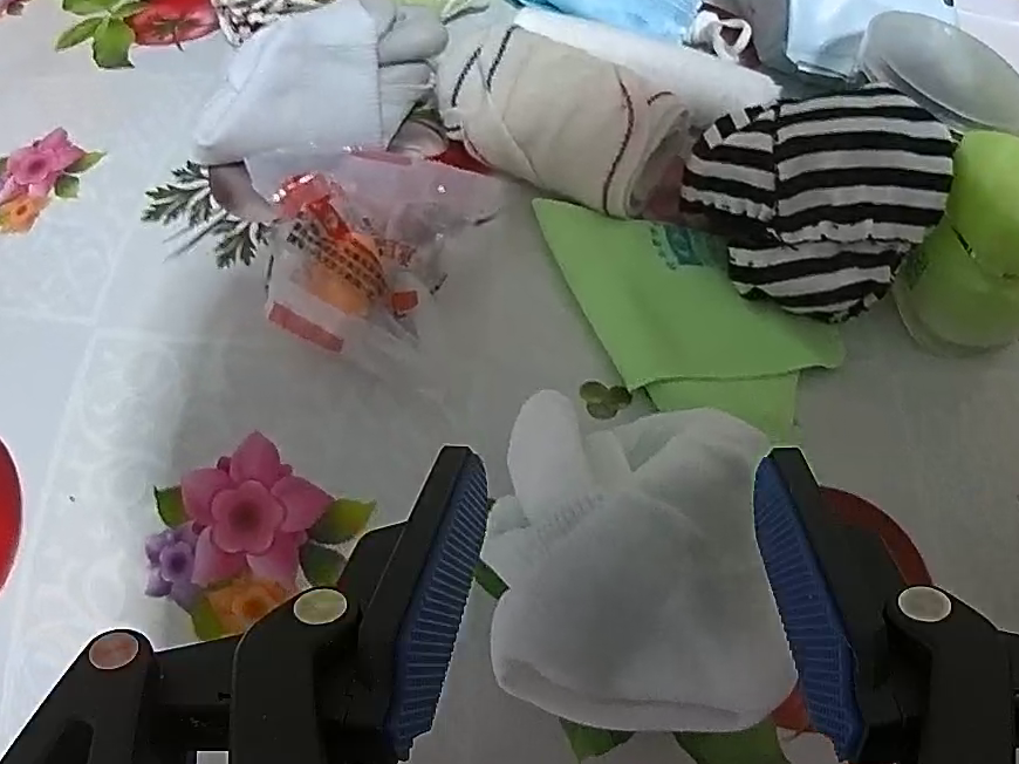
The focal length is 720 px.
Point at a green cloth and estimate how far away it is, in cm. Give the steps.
Position in the image: (654, 293)
Edges: (540, 227), (796, 398)
Size in pixels = sqrt((796 - 540)^2 + (398 - 227)^2) = 308 px
Actual size ≈ 9.1 cm
Depth = focal length * actual size / size in pixels = 720 * 9.1 / 308 = 21.3 cm
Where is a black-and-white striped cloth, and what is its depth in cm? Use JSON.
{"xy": [823, 192], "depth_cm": 19.5}
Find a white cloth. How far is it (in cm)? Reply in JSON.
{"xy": [634, 615], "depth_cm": 12.3}
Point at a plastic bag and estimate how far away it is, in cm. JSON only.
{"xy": [355, 272], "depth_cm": 17.5}
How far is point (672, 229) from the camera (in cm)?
22.6
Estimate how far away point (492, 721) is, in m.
0.14
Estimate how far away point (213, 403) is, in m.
0.17
